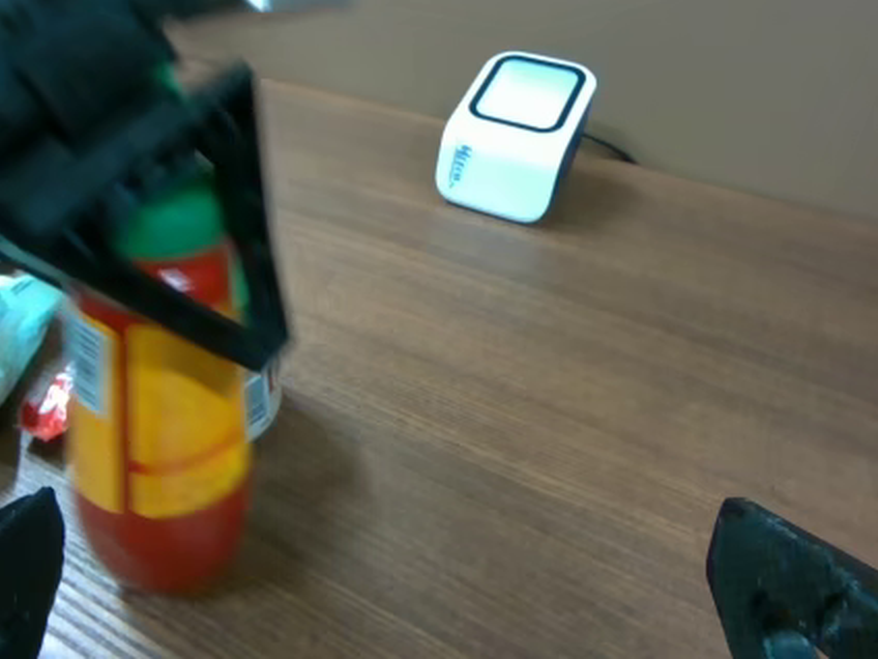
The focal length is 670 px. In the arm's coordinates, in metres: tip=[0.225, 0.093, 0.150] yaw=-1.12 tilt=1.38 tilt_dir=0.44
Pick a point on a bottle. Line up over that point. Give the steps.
Bottle: at (156, 438)
Where the gripper would land: below the image
Gap right in the image ≈ -0.064 m
Gap up in the image ≈ 0.077 m
Image right, in the arm's axes = (cos(yaw), sin(yaw)) = (cos(-1.12), sin(-1.12)) = (0.436, -0.900)
Image up, in the arm's axes = (-sin(yaw), cos(yaw)) = (0.900, 0.436)
Move = gap right × image right + gap up × image up = -0.064 × (0.436, -0.900) + 0.077 × (0.900, 0.436) = (0.041, 0.091) m
Goal = tip + move = (0.225, 0.093) + (0.041, 0.091) = (0.266, 0.184) m
Distance to move = √(0.041² + 0.091²) = 0.100 m
Already lined up (within 0.02 m)? 0.100 ≥ 0.02, so no
